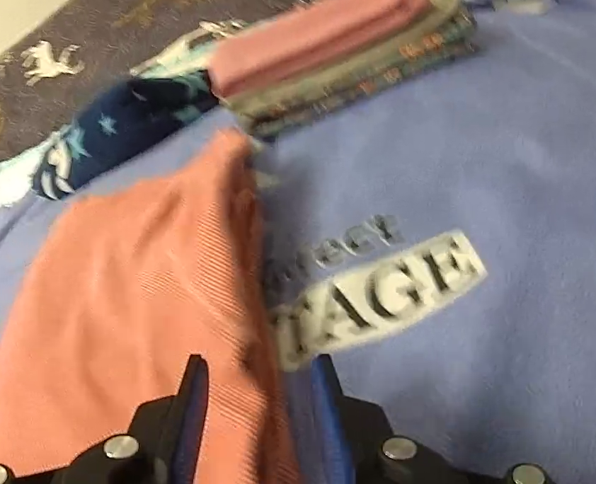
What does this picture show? A robot gripper is held over an orange piece of fabric on a blue cloth surface, with other folded fabrics lying nearby.
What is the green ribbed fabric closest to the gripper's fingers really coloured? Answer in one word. Orange
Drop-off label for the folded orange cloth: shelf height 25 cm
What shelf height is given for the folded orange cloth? The shelf height given is 25 cm.
How far is the spot at pixel (x=294, y=313) from me, looking through this camera in cm? A rough figure will do. 20 cm
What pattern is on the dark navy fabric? It has a pattern of light blue stars.
